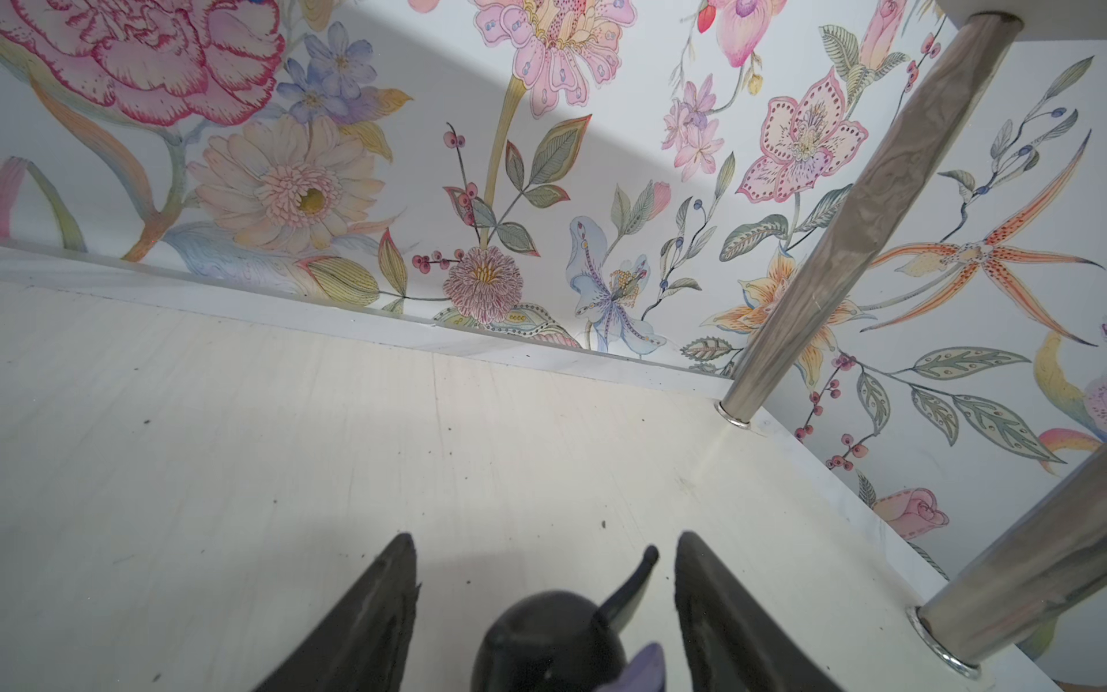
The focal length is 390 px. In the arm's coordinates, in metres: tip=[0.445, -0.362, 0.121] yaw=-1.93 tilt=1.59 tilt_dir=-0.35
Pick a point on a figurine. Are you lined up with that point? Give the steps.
Figurine: pixel (540, 641)
Where the gripper would land, going straight down: (482, 666)
Gap right in the image ≈ 0.000 m
Gap up in the image ≈ -0.016 m, ignoring height (the point only appears above the landing spot because of the viewpoint)
Image right, in the arm's axes = (cos(yaw), sin(yaw)) = (cos(-1.93), sin(-1.93)) = (-0.352, -0.936)
Image up, in the arm's axes = (-sin(yaw), cos(yaw)) = (0.936, -0.352)
Move = gap right × image right + gap up × image up = 0.000 × (-0.352, -0.936) + (-0.016) × (0.936, -0.352) = (-0.015, 0.006) m
Goal = tip + move = (0.445, -0.362) + (-0.015, 0.006) = (0.430, -0.356) m
Distance to move = √((-0.015)² + 0.006²) = 0.016 m
Lined up (within 0.02 m)? 0.016 < 0.02, so yes
